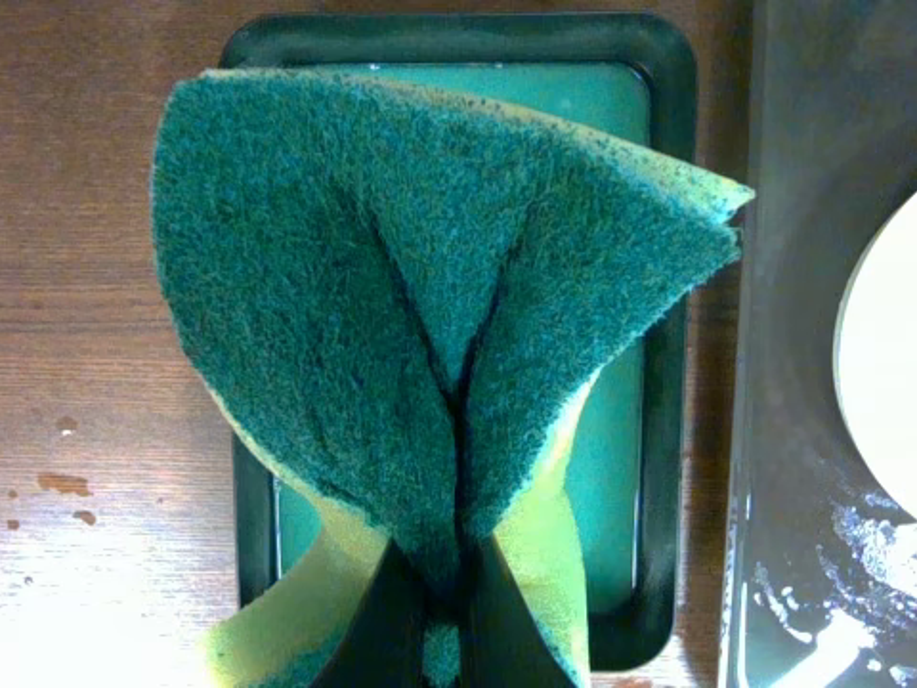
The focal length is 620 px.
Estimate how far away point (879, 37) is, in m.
0.28
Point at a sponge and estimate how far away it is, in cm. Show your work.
Location: (428, 247)
Opposite edges: (451, 94), (451, 599)
Size in the image = 599 - 94 = 505 px
True size ≈ 6.6 cm
Depth = focal length · true size / size in the image = 620 · 6.6 / 505 = 8.1 cm
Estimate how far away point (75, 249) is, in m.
0.29
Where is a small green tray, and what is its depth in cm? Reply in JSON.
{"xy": [597, 67], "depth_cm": 27.5}
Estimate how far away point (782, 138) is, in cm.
28.3
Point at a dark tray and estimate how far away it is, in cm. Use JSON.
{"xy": [415, 41], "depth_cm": 25.9}
